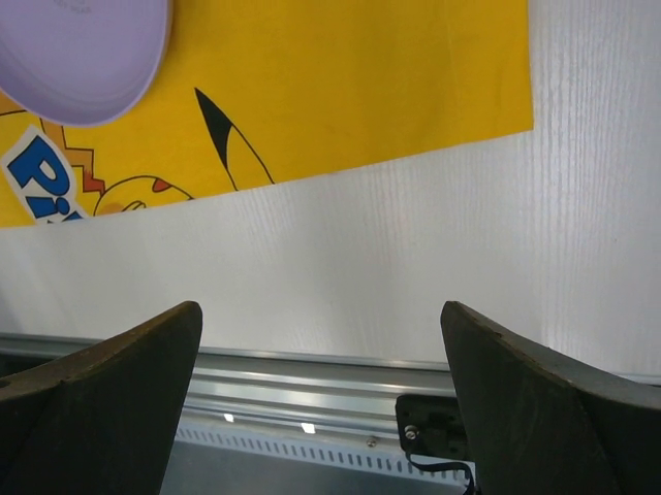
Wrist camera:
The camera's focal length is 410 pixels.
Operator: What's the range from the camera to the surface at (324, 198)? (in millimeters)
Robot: The z-distance from the camera to the surface at (324, 198) is 303 millimeters.
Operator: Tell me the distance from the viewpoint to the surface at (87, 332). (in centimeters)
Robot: Looking through the camera, the surface at (87, 332) is about 47.2 centimeters away.
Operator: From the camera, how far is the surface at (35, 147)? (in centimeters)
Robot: From where the picture was taken, the surface at (35, 147) is about 36.0 centimeters away.
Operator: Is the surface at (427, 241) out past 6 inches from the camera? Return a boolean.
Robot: True
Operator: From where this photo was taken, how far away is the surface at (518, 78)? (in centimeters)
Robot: The z-distance from the camera to the surface at (518, 78) is 23.1 centimeters.
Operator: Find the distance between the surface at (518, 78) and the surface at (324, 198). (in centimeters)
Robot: The direct distance between the surface at (518, 78) and the surface at (324, 198) works out to 14.7 centimeters.
